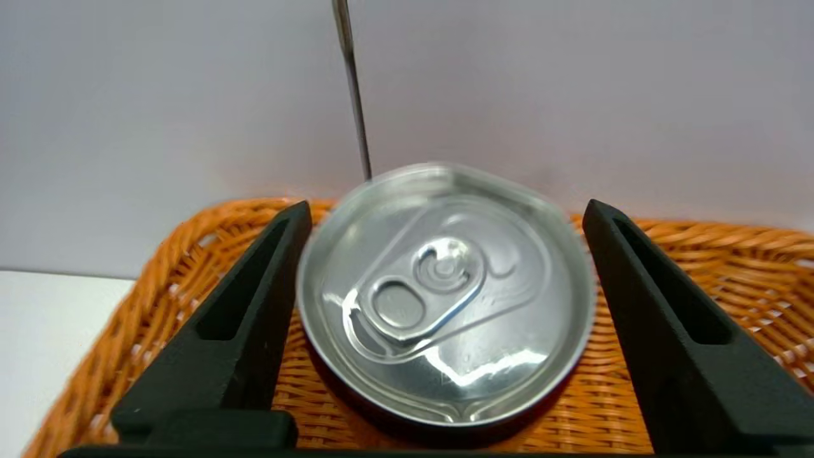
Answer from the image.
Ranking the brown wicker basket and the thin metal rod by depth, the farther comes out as the brown wicker basket.
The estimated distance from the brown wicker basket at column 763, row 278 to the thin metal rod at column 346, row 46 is 0.192 meters.
